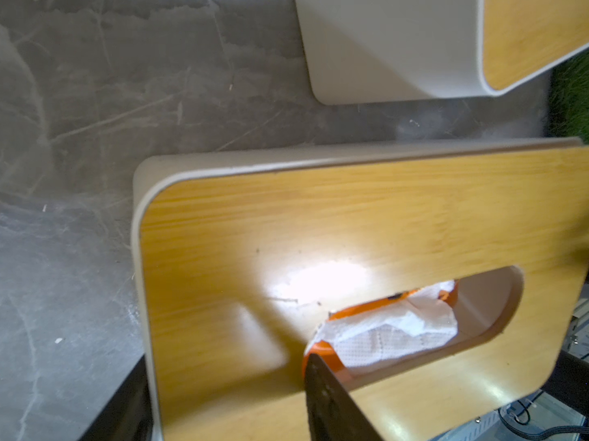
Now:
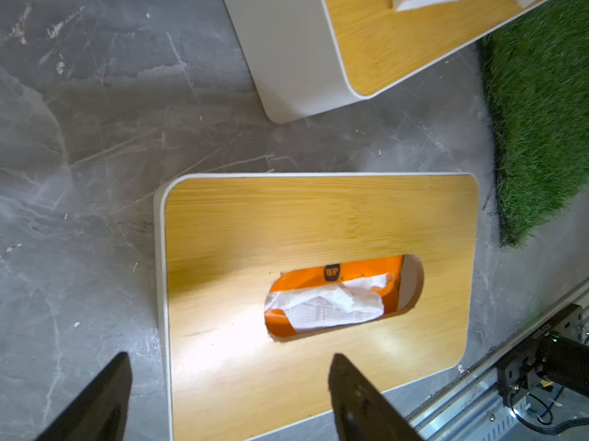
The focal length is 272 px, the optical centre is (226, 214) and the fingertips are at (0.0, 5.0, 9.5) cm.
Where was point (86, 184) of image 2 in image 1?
[73, 167]
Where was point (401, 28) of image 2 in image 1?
out of view
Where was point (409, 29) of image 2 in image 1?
out of view
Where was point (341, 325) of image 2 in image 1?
[406, 359]
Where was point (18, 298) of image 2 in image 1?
out of view
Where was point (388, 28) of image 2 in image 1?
out of view
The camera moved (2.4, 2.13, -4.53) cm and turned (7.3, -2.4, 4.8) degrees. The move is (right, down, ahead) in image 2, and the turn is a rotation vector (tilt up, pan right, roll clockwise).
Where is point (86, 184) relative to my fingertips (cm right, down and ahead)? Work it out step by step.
Same point in image 1: (73, 167)
Lens distortion: small
Without the rotation = (73, 167) rotated by (-7.3, 2.4, -4.8) degrees = (87, 215)
Disparity in y = 215 - 184 = 31 px
Pixels from centre = 215 - 214 = 1 px
Depth = (focal length * move down - pixels from centre * move ahead) / disparity = (272 * 2.13 - 1 * (-4.53)) / 31 = (579.36 - (-4.53)) / 31 = 583.89 / 31 = 18.8 cm
Right of the camera ~ -9.6 cm
Down from the camera ~ -1.9 cm
From the fingertips = (right, down, depth) - fingertips = (-9.6, -1.9, 18.8) - (0.0, 5.0, 9.5) = (-9.6, -6.9, 9.3) cm
Would the fingertips close on that exact spot? no
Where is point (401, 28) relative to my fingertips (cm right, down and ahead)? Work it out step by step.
Same point in image 1: out of view, so can't triangulate
Depth by eye ~ 14.6 cm
Right of the camera ~ 9.4 cm
Down from the camera ~ -9.4 cm
From the fingertips = (right, down, depth) - fingertips = (9.4, -9.4, 14.6) - (0.0, 5.0, 9.5) = (9.4, -14.4, 5.1) cm
Would the fingertips close on that exact spot? no
